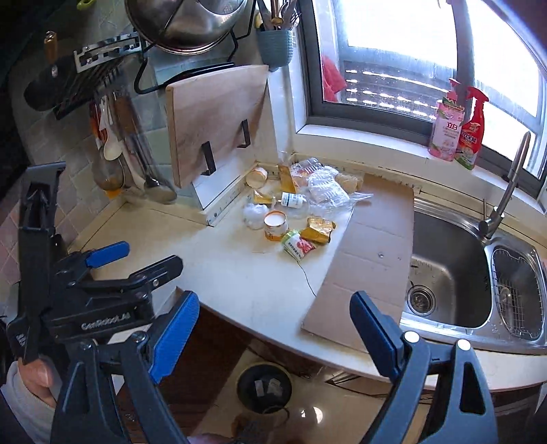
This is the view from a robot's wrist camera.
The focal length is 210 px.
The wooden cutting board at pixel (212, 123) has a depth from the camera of 364 millimetres.
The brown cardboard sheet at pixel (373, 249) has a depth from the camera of 403 millimetres.
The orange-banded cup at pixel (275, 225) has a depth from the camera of 438 millimetres.
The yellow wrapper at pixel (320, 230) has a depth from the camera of 422 millimetres.
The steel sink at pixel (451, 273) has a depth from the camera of 500 millimetres.
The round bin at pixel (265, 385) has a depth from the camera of 733 millimetres.
